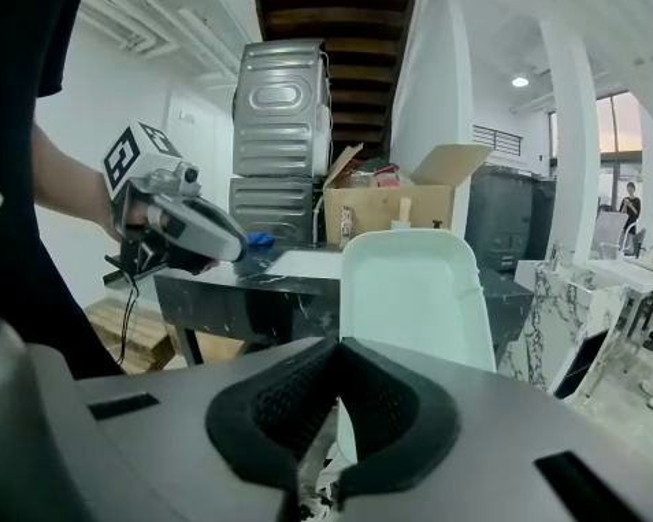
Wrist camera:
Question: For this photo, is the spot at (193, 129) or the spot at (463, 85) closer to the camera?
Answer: The spot at (463, 85)

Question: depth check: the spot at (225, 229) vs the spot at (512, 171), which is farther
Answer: The spot at (512, 171)

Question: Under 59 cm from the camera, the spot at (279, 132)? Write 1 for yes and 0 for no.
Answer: 0

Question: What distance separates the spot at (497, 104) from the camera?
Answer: 330.1 cm

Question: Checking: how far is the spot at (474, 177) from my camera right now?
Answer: 105.8 cm

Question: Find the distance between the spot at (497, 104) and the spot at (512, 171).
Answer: 514.4 cm

